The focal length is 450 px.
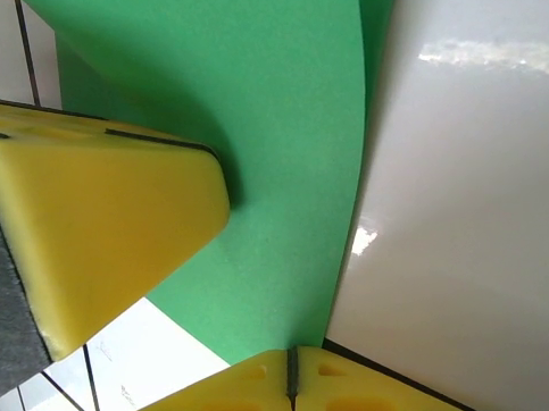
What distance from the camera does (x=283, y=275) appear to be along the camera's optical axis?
0.293ft

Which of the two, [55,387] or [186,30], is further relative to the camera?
[55,387]

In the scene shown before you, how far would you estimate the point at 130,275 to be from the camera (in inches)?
2.94

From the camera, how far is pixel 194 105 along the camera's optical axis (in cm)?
8.9

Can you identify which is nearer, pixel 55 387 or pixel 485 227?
pixel 485 227

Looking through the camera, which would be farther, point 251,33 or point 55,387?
point 55,387

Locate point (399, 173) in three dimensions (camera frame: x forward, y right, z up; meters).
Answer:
(0.067, 0.019, 0.005)

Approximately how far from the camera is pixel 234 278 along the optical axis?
100 millimetres

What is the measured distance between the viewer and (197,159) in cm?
8.2

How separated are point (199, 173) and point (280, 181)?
0.049ft

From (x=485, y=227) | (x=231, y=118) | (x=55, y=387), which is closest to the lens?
(x=485, y=227)

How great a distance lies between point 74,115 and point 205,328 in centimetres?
6.0

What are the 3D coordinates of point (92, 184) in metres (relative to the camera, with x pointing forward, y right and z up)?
(0.069, -0.028, 0.003)

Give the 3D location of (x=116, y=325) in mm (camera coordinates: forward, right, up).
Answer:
(149, -52, -40)

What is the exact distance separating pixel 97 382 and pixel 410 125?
16.6 centimetres

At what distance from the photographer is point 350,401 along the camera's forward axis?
2.75 inches

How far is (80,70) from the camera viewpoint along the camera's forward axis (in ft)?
0.382

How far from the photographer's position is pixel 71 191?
6.7cm

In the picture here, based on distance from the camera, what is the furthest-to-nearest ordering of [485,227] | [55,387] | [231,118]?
[55,387] → [231,118] → [485,227]

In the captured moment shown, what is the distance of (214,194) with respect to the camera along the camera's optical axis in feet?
0.280

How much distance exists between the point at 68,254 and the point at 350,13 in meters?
0.054

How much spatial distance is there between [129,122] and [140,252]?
4.6 cm

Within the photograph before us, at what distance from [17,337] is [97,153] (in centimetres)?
3.0
